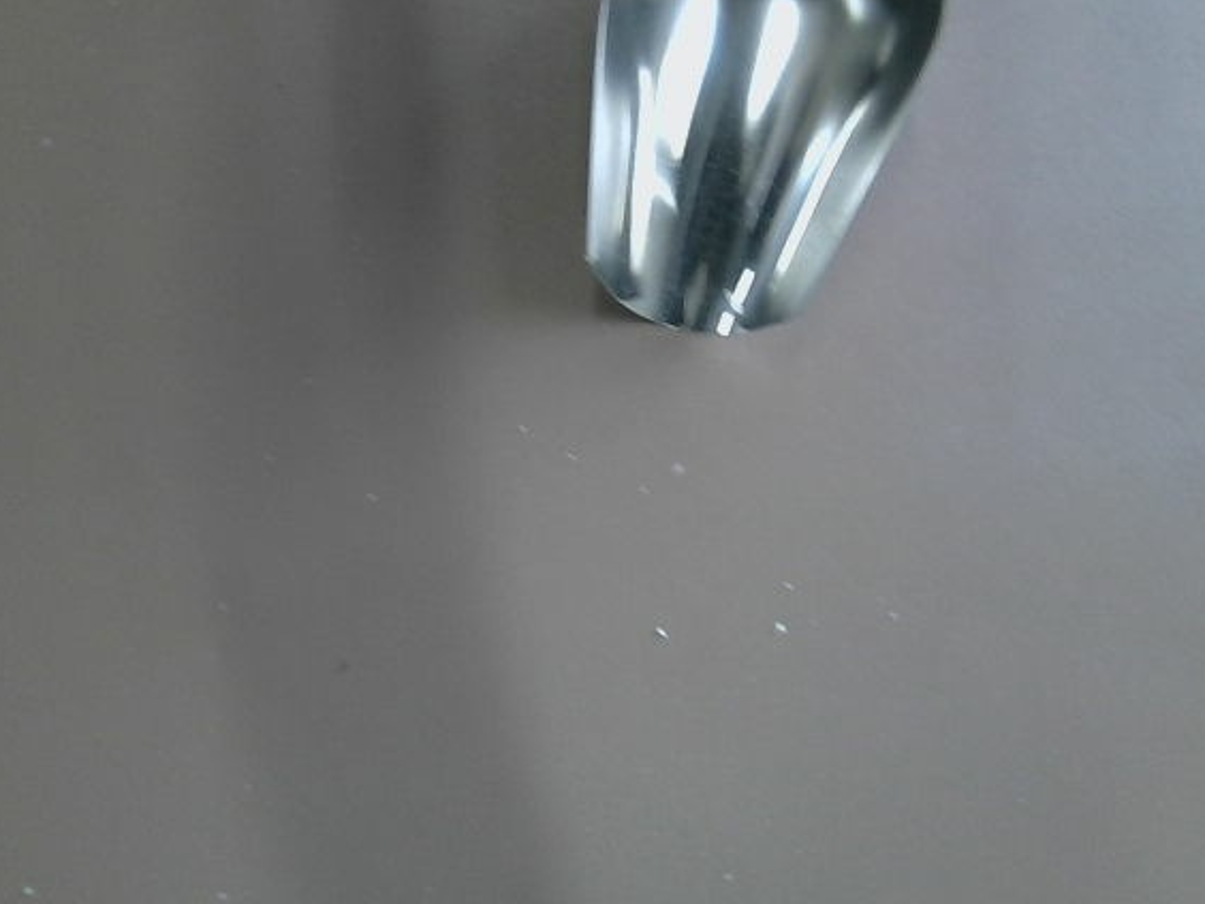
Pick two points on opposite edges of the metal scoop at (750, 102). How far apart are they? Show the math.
Physical size ≈ 9.1 cm
Opposite edges: (594, 93), (901, 111)
Apparent size = √((901 - 594)² + (111 - 93)²) = 308 px
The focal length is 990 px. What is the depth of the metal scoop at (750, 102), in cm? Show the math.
Depth = focal length × physical size / apparent size = 990 × 9.1 / 308 = 29.2 cm
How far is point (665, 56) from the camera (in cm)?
29.4
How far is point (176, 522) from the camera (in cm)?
32.7
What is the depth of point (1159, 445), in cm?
32.9
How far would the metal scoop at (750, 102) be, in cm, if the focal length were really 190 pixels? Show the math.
Depth = focal length × physical size / apparent size = 190 × 9.1 / 308 = 5.6 cm
